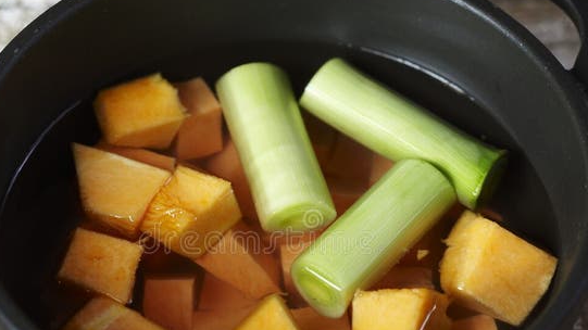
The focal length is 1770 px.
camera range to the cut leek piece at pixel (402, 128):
62 centimeters
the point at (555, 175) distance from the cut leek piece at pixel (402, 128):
6 centimeters
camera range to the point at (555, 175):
60 centimeters
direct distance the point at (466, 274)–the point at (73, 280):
13 centimeters
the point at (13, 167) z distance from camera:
61 centimeters
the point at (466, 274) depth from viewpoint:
58 centimeters
